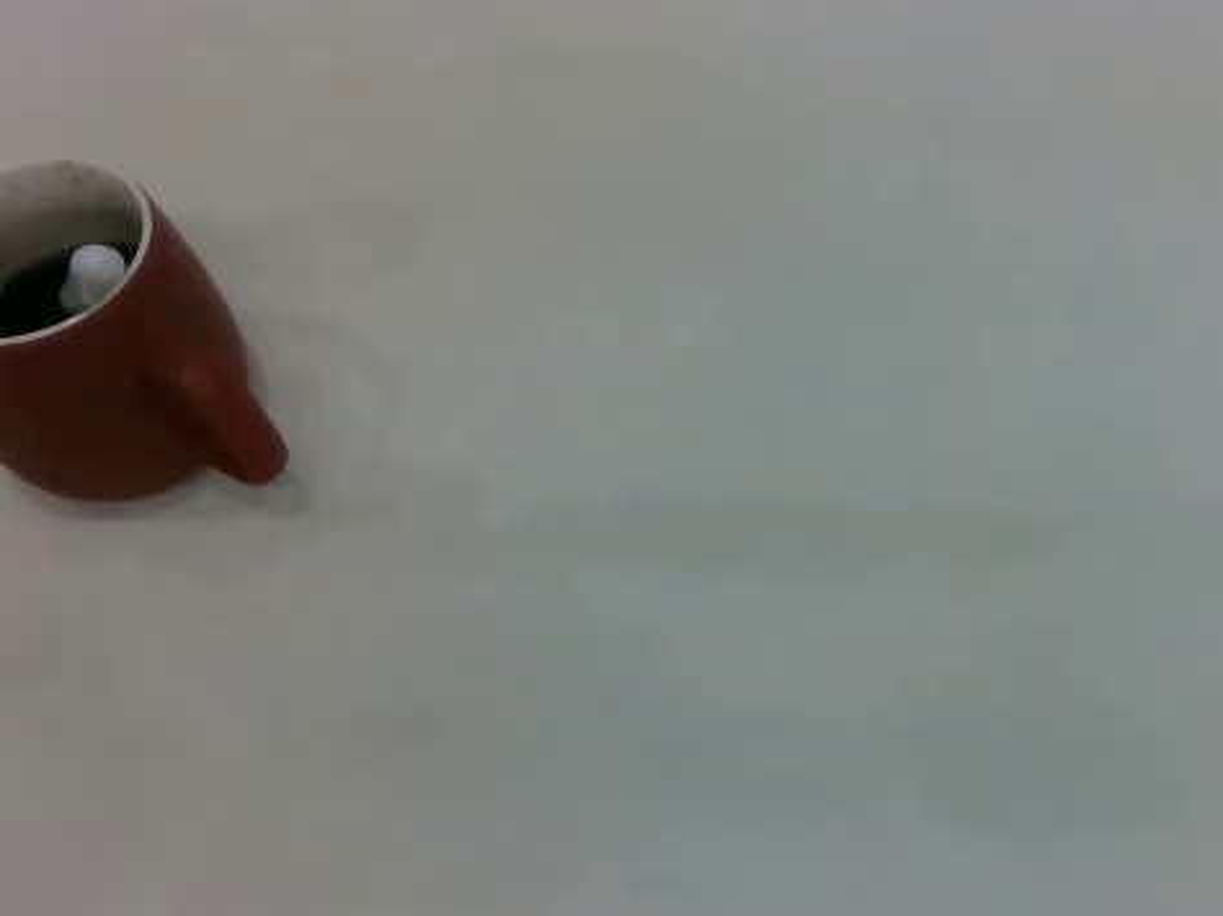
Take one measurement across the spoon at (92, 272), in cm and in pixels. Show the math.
Physical size: about 2.5 cm
Edge pixels: (63, 302), (114, 251)
Size in the image = sqrt((114 - 63)^2 + (302 - 251)^2) = 72 px
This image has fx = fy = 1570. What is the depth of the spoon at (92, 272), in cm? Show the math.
Distance = focal length * physical size / size in the image = 1570 * 2.5 / 72 = 54.5 cm
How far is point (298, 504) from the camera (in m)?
0.57
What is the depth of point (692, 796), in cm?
51.2
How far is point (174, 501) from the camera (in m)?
0.57
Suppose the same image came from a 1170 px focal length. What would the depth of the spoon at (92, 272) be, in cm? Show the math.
Distance = focal length * physical size / size in the image = 1170 * 2.5 / 72 = 40.6 cm
